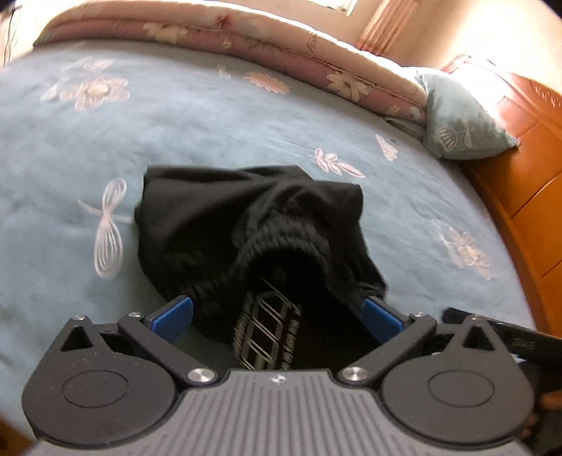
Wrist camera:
### How far apart, point to point, are the light blue pillow @ <457, 119> and the blue bedspread @ <211, 119>?
92.4 centimeters

### What's the depth to the light blue pillow @ <457, 119>?
78.7 centimeters

### What's the range from the camera to the blue bedspread @ <211, 119>?
44.6 centimeters

### From point <141, 110>, how far is the rolled pink floral quilt @ <246, 46>?
58.5 centimeters

### Which is nearest the camera out of the rolled pink floral quilt @ <246, 46> and point <141, 110>?
Point <141, 110>

### Guess how far point <262, 75> is from the lens.
71.7 centimeters

### Check whether the distance from the camera to point <129, 257> exceeds 35 centimeters. Yes or no?
No

